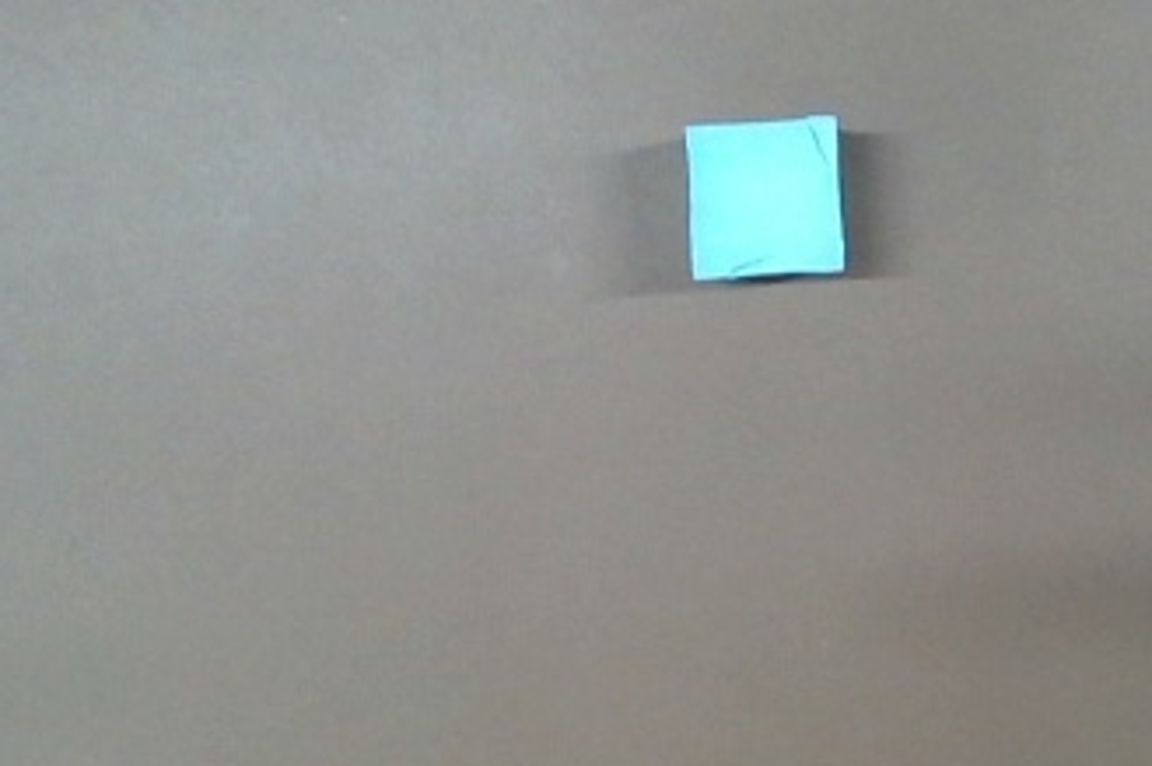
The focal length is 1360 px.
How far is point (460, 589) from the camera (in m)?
0.629
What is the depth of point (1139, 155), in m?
0.582
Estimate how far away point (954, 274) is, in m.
0.595
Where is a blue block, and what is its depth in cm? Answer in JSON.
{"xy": [761, 176], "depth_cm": 53.6}
